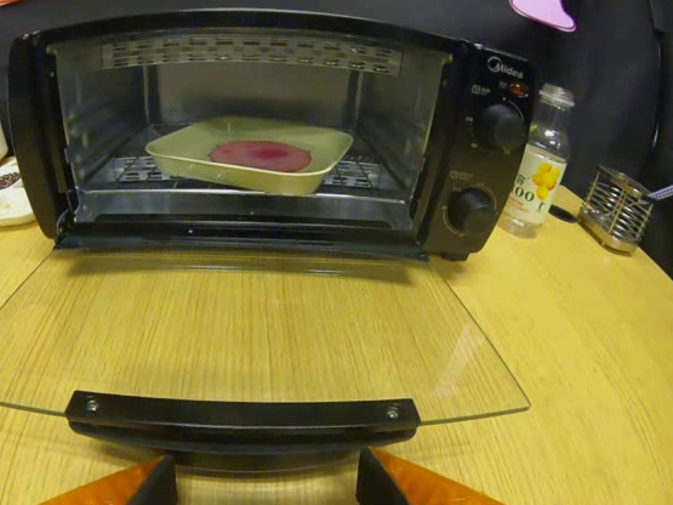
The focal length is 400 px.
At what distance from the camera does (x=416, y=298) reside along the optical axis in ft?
0.87

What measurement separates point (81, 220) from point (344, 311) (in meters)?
0.20

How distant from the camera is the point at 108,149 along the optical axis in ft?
0.90

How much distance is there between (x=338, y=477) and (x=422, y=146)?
222mm

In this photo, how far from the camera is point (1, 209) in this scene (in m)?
0.27

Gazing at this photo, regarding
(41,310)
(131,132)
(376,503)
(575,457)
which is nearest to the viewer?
(376,503)

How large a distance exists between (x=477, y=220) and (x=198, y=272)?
197 millimetres

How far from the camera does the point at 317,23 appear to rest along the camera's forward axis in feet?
0.59

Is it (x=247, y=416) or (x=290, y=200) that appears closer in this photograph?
(x=247, y=416)

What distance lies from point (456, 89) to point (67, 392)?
29.3 cm

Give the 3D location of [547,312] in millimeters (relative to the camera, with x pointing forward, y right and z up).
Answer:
(274, 171, -48)

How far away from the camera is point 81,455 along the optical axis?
0.12 m

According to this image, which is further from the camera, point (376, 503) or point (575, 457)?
point (575, 457)

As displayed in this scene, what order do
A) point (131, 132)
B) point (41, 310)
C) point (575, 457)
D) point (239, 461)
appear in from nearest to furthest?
point (239, 461) → point (575, 457) → point (41, 310) → point (131, 132)

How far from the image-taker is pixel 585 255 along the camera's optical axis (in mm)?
380

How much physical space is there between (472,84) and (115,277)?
0.898 feet

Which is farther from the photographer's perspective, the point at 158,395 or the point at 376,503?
the point at 158,395

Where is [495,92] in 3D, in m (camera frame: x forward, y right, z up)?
(0.211, 0.103, 0.115)

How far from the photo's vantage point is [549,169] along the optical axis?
331 mm

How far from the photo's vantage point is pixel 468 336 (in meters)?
0.24

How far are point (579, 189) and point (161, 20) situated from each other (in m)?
0.84

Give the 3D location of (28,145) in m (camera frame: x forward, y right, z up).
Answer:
(0.179, -0.188, 0.086)

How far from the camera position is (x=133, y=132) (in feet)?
1.09
